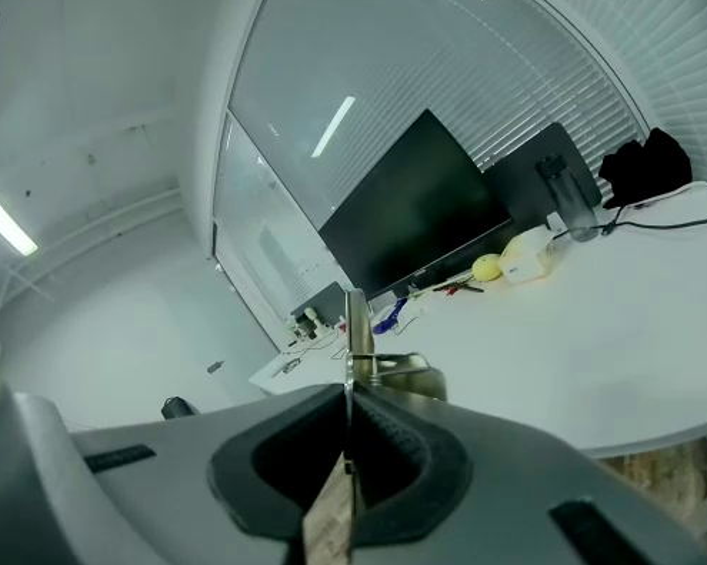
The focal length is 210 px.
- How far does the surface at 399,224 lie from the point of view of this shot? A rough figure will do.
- 26 inches.
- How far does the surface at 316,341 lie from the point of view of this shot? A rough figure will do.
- 52 inches.
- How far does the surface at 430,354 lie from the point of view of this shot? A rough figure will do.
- 17 inches.
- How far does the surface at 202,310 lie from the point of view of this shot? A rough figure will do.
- 97 inches.
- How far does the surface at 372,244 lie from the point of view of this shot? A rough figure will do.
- 29 inches.
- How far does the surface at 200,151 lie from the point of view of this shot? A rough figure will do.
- 60 inches.
